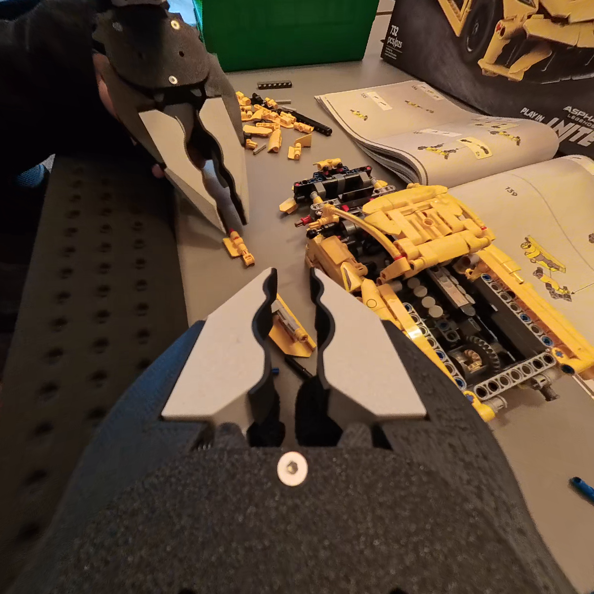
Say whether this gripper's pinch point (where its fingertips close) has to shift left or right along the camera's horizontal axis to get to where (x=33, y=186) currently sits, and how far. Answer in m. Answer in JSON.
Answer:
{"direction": "left", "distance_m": 0.264}

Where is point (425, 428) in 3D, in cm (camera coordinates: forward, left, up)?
(6.0, -3.1, -3.2)

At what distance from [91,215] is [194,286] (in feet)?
0.355

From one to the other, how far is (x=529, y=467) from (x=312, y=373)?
14.0cm

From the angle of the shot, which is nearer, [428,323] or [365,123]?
[428,323]

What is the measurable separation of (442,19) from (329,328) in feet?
1.761

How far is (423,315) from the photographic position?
172 millimetres

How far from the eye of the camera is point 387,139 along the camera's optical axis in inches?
12.22

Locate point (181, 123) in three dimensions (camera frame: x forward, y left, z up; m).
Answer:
(0.195, 0.090, 0.135)

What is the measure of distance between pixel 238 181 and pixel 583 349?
0.257 meters

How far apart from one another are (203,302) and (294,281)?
0.077 metres

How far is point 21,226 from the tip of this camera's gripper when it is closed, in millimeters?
266

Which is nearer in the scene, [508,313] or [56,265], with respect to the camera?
[508,313]

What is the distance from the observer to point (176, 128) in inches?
7.61

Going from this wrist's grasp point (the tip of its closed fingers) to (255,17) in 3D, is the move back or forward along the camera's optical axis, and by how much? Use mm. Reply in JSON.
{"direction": "forward", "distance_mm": 222}

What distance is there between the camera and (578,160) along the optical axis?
26.5cm

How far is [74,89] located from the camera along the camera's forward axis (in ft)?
0.701

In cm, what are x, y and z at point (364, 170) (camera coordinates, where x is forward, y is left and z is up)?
(25.7, -7.0, 13.1)

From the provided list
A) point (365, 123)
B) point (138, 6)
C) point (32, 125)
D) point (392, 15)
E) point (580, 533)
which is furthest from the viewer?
point (392, 15)

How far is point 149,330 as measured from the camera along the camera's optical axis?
167mm

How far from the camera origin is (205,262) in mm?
222

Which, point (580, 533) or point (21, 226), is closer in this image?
point (580, 533)

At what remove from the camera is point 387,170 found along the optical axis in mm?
297

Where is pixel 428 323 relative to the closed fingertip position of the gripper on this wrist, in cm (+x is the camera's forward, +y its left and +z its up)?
(1.8, -9.1, -3.3)

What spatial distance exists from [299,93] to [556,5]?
0.307m

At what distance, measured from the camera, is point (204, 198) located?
0.204 m

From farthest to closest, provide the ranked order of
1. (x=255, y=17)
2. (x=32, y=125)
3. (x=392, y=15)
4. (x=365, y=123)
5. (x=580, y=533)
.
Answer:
(x=392, y=15) → (x=255, y=17) → (x=365, y=123) → (x=32, y=125) → (x=580, y=533)
